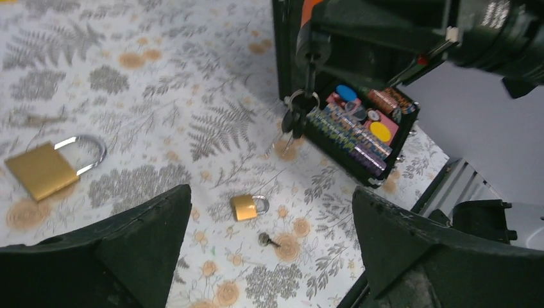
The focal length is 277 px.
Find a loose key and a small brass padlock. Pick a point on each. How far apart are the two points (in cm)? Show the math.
Loose key: at (266, 240), depth ≈ 40.3 cm
Small brass padlock: at (244, 207), depth ≈ 40.5 cm
Offset across the image ≈ 5.9 cm
Depth offset = 40.5 - 40.3 = 0.2 cm
Distance = √(offset across the image² + depth offset²) = √(5.9² + 0.2²) = 5.9 cm
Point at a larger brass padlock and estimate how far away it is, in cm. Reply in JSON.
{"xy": [41, 170], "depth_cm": 33.4}
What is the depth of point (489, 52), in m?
0.201
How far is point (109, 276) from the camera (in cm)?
7.7
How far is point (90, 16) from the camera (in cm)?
50.2
